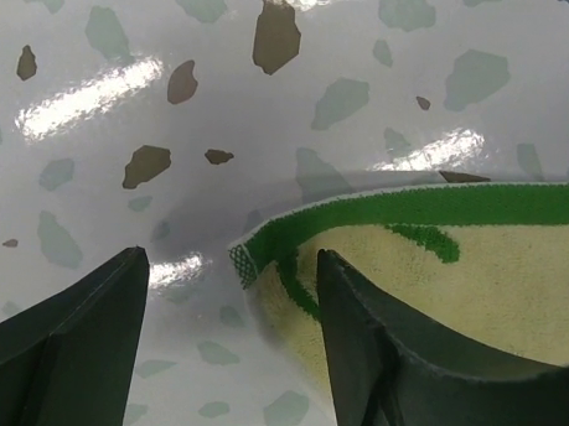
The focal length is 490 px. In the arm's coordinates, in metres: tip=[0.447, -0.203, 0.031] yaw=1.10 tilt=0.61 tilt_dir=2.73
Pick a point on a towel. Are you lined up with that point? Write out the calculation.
Towel: pixel (531, 269)
Going straight down, the gripper lands at: (233, 239)
Gap right in the picture: about 0.102 m
Gap up in the picture: about -0.010 m
Picture right, in the arm's axes = (cos(yaw), sin(yaw)) = (cos(1.10), sin(1.10)) = (0.454, 0.891)
Picture up, in the arm's axes = (-sin(yaw), cos(yaw)) = (-0.891, 0.454)
Move = gap right * picture right + gap up * picture up = 0.102 * (0.454, 0.891) + (-0.010) * (-0.891, 0.454) = (0.055, 0.086) m
New position = tip + move = (0.447, -0.203) + (0.055, 0.086) = (0.502, -0.117) m
Distance to move = sqrt(0.055^2 + 0.086^2) = 0.102 m
Lined up (within 0.02 m)? 0.102 >= 0.02, so no
